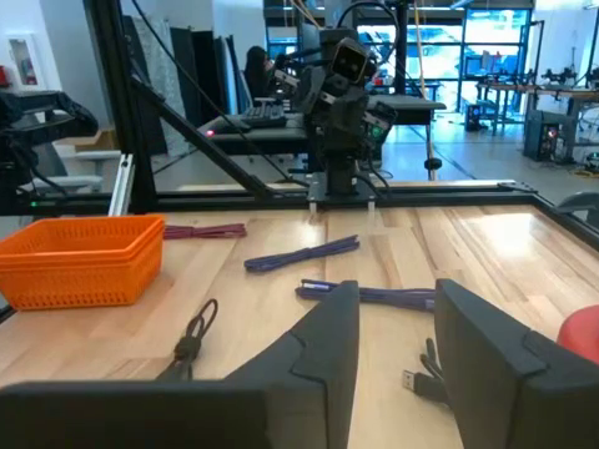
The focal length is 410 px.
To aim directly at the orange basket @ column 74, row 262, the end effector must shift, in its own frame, down.
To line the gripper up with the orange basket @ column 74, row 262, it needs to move 30.4 cm left.
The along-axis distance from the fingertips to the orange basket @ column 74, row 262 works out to 27.5 cm.
